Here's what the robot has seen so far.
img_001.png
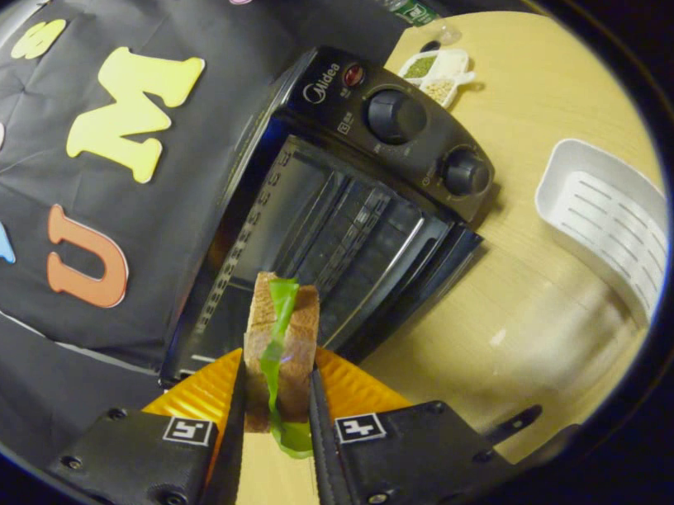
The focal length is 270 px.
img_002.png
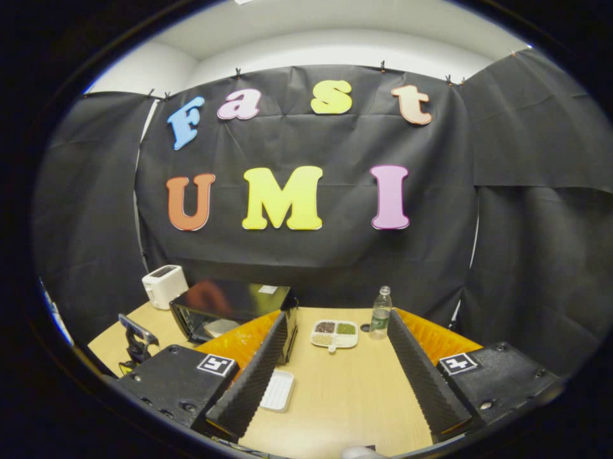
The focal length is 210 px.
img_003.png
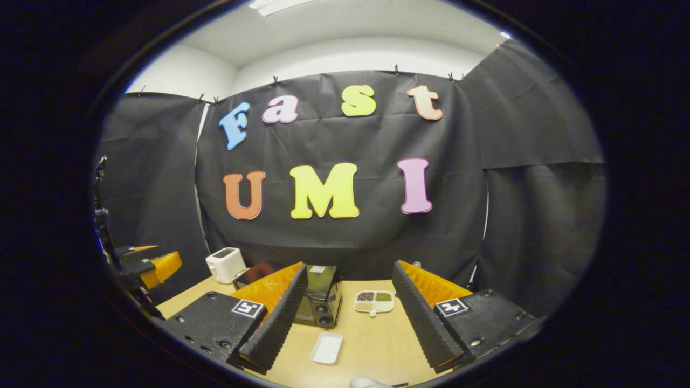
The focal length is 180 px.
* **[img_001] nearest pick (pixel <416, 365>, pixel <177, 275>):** pixel <416, 365>
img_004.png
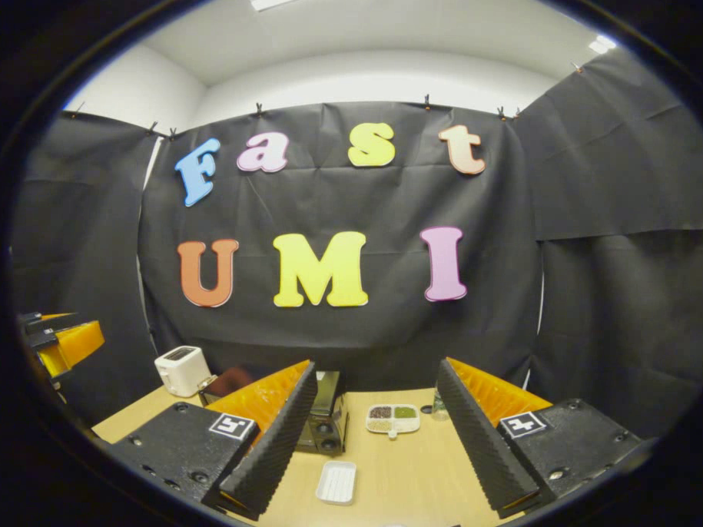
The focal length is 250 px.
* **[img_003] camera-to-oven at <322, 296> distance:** 41 centimeters
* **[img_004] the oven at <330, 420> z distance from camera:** 42 centimeters
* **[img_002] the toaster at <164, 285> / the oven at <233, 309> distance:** 51 centimeters
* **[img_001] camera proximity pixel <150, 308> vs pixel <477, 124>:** pixel <477, 124>
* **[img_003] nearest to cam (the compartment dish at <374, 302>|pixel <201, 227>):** the compartment dish at <374, 302>
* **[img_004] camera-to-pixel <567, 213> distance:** 65 centimeters
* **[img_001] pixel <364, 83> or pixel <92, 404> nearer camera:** pixel <364, 83>
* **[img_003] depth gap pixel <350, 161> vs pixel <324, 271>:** 30 centimeters
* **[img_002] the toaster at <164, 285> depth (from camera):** 72 centimeters
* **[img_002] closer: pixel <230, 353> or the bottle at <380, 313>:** pixel <230, 353>
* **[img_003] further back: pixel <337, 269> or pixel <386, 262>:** pixel <386, 262>
